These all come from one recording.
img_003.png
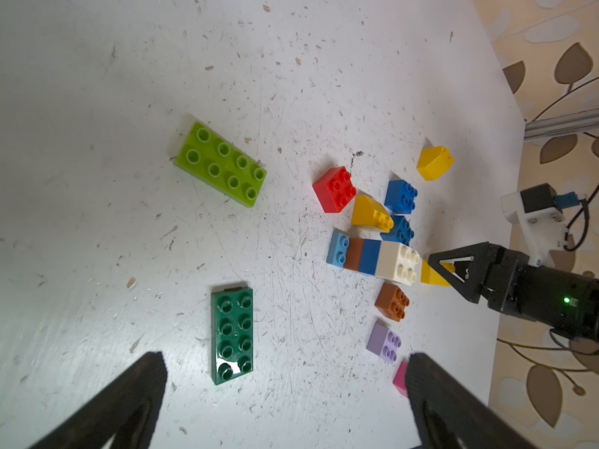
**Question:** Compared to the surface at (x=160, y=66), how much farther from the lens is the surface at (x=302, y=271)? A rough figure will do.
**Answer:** From the viewpoint, the surface at (x=302, y=271) is farther than the surface at (x=160, y=66) by approximately 8 centimetres.

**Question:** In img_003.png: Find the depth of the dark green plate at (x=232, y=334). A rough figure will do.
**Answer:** The camera is separated from the dark green plate at (x=232, y=334) by 19 centimetres.

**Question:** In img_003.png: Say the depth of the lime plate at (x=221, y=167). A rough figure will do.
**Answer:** The depth of the lime plate at (x=221, y=167) is 18 centimetres.

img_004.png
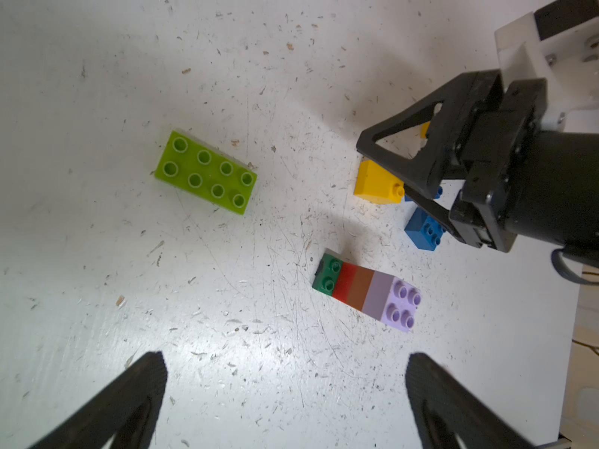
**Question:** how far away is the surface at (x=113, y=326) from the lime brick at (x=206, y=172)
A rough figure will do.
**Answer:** Measured point to point, the lime brick at (x=206, y=172) and the surface at (x=113, y=326) are 11 centimetres apart.

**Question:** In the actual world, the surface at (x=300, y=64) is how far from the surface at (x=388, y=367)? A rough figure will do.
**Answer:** In the real scene, the surface at (x=300, y=64) and the surface at (x=388, y=367) are separated by 29 centimetres, point to point.

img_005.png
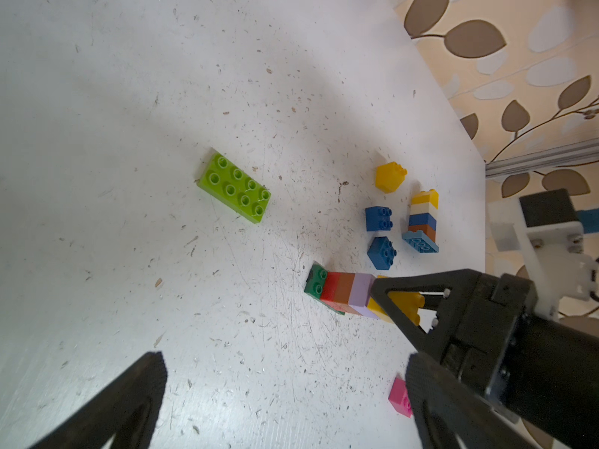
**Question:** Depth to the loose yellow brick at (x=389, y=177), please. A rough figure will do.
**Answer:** Looking through the camera, the loose yellow brick at (x=389, y=177) is about 37 centimetres away.

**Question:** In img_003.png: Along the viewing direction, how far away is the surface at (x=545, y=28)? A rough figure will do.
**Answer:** The distance from the camera to the surface at (x=545, y=28) is 50 centimetres.

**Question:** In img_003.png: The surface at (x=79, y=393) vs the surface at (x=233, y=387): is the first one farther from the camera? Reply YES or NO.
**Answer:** NO

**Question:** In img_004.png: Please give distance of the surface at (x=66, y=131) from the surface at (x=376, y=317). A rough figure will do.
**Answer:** The distance from the surface at (x=66, y=131) to the surface at (x=376, y=317) is 22 centimetres.

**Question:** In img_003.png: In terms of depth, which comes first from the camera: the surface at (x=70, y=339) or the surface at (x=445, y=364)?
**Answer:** Comparing how far the surface at (x=70, y=339) and the surface at (x=445, y=364) are from the camera, the nearer is the surface at (x=70, y=339).

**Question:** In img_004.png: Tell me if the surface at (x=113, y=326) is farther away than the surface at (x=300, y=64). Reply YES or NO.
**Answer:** NO

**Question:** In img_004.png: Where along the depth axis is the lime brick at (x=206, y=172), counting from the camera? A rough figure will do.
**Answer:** The depth at the lime brick at (x=206, y=172) is 17 centimetres.

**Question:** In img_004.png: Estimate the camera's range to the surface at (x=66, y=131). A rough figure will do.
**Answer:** From where the picture was taken, the surface at (x=66, y=131) is about 14 centimetres away.

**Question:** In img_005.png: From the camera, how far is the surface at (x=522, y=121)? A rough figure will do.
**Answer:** The estimated depth of the surface at (x=522, y=121) from the camera is 67 centimetres.

